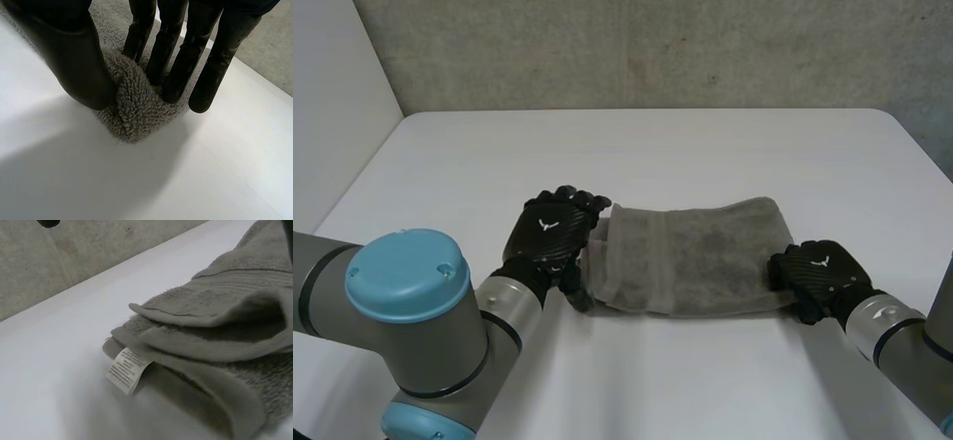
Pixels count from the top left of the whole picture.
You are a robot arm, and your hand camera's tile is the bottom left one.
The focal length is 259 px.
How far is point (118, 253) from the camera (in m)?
0.728
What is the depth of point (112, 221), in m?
0.708
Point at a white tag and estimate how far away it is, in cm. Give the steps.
Position in the image: (128, 371)
Endpoints: (116, 386), (136, 355)
Span in pixels = sqrt((136 - 116)**2 + (386 - 355)**2) = 37 px
True span ~ 3.6 cm
Depth = focal length * true span / span in pixels = 259 * 3.6 / 37 = 25.2 cm
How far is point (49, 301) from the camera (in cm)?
61.1
